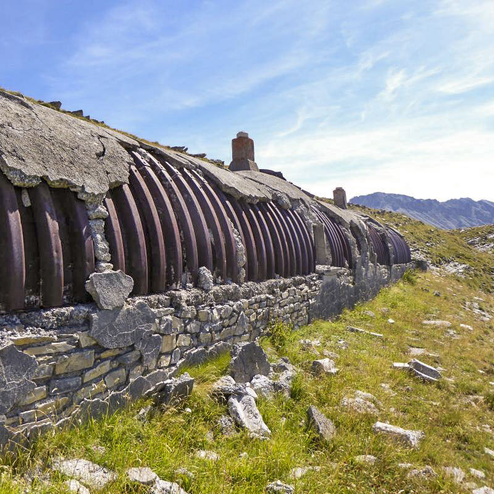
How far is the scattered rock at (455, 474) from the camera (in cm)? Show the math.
Opposite edges: (445, 467), (462, 481)
Real size ≈ 22.7 cm
Size in pixels = √((462 - 445)² + (481 - 467)²) = 22 px
Focal length ≈ 390 px
Depth = focal length × real size / size in pixels = 390 × 22.7 / 22 = 402.4 cm
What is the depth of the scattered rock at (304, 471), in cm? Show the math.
Opposite edges: (290, 474), (321, 468)
Real size ≈ 28.0 cm
Size in pixels = √((321 - 290)² + (474 - 468)²) = 32 px
Depth = focal length × real size / size in pixels = 390 × 28.0 / 32 = 341.2 cm
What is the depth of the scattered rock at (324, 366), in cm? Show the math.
Opposite edges: (311, 370), (337, 369)
Real size ≈ 39.7 cm
Size in pixels = √((337 - 311)² + (370 - 369)²) = 26 px
Depth = focal length × real size / size in pixels = 390 × 39.7 / 26 = 595.5 cm
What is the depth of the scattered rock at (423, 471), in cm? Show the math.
Opposite edges: (408, 474), (434, 470)
Real size ≈ 25.4 cm
Size in pixels = √((434 - 408)² + (474 - 470)²) = 26 px
Depth = focal length × real size / size in pixels = 390 × 25.4 / 26 = 381.0 cm
